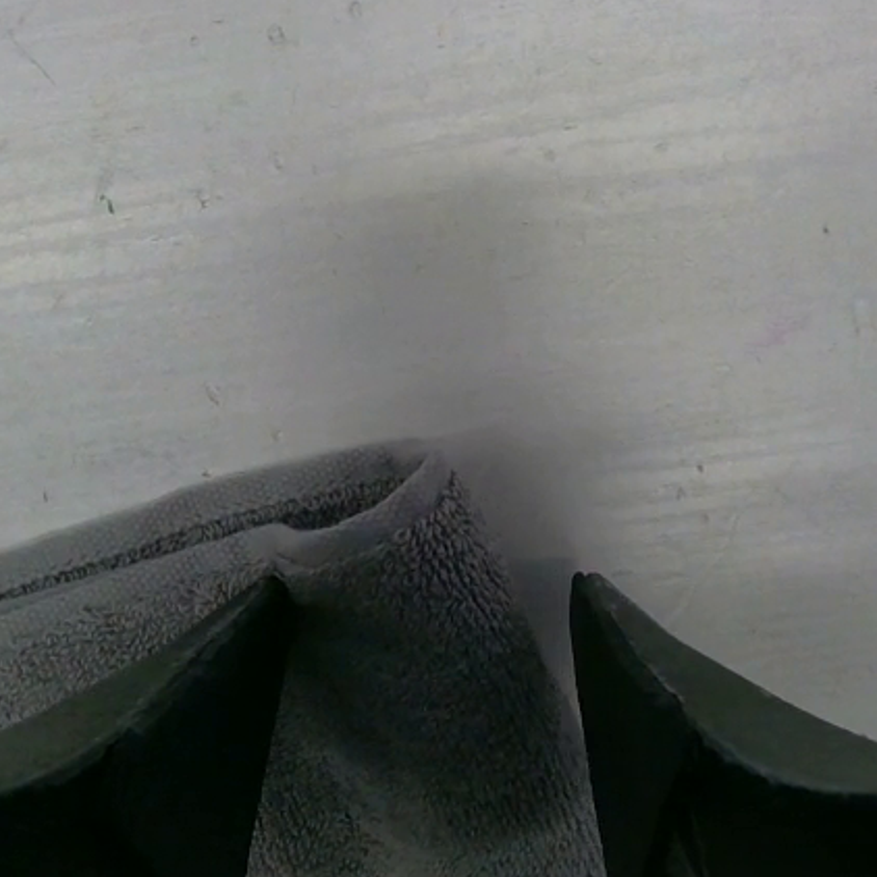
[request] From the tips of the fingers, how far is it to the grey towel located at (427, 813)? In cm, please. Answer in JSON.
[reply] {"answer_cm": 4.2}
